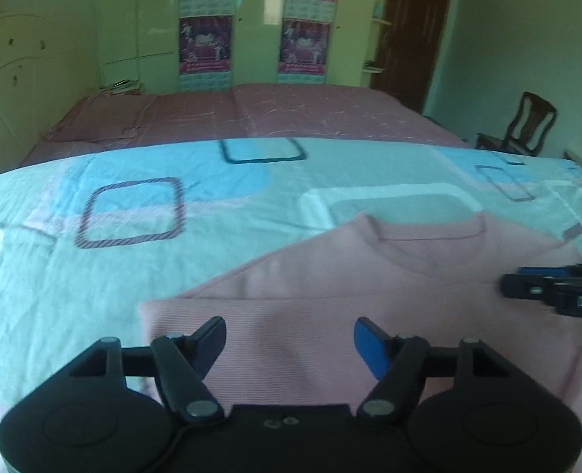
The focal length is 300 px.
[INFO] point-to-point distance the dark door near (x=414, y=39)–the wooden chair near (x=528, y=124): 1.49 metres
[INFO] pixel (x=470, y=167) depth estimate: 0.43 metres
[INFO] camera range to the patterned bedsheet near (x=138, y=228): 0.24 metres
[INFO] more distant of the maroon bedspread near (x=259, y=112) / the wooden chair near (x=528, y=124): The wooden chair
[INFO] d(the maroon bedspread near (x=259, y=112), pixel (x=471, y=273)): 1.13 metres
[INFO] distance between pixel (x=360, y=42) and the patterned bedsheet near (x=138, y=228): 2.50 metres
